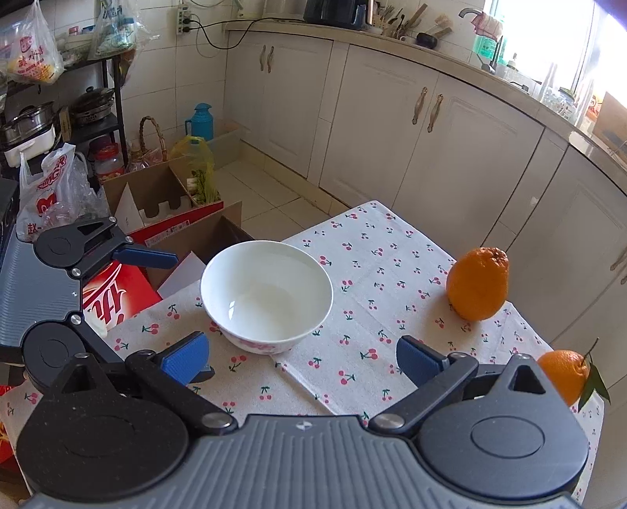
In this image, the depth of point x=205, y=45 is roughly 47.0 inches.
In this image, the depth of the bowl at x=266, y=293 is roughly 11.5 inches.
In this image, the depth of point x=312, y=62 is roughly 39.8 inches.
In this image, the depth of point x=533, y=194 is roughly 26.2 inches.
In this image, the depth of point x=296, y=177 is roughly 56.1 inches.
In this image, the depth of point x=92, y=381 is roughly 2.6 inches.
